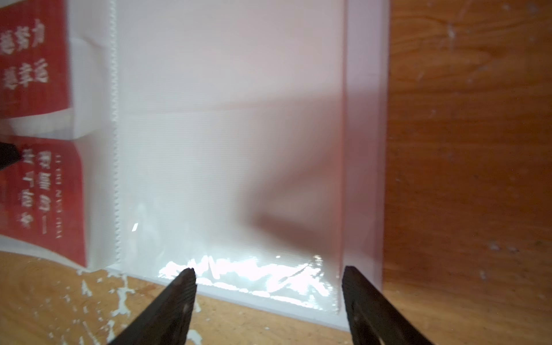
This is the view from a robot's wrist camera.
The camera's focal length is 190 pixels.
Distance from the jaw tips to the red card at pixel (44, 210) along the approach axis, in centimetres? No need to be exact.
6 centimeters

Quick one: lateral offset from the jaws to the red card at pixel (44, 210), in centimetres? No need to be exact.
left 19 centimeters

